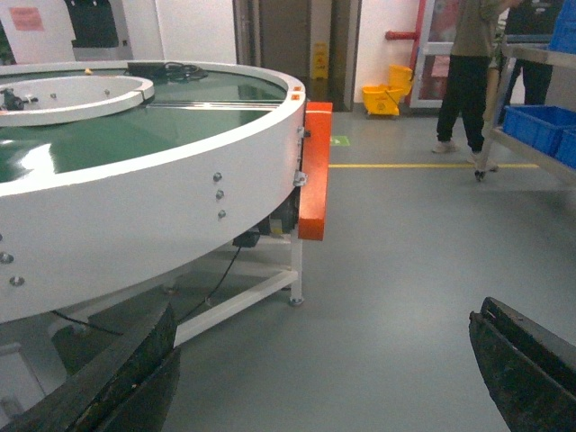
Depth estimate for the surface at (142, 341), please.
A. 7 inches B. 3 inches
B
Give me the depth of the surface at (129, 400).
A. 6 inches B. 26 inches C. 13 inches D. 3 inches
D
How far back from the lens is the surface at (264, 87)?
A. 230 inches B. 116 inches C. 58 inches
C
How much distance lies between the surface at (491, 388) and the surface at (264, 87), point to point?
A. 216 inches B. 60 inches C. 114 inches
B
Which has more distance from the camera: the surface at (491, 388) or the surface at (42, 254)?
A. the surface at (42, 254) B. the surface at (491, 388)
A
